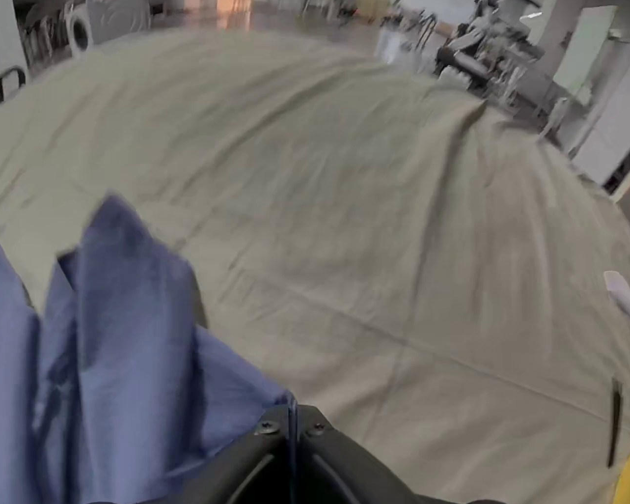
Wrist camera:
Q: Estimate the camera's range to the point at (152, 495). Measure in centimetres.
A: 7.8 centimetres.
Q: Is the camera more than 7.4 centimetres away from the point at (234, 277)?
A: Yes.
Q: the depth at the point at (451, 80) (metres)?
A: 2.422 metres.
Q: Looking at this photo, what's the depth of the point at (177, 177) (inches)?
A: 8.7 inches.
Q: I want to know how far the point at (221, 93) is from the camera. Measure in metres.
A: 0.340 metres.
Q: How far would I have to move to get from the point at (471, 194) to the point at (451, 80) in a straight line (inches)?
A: 121.0 inches.
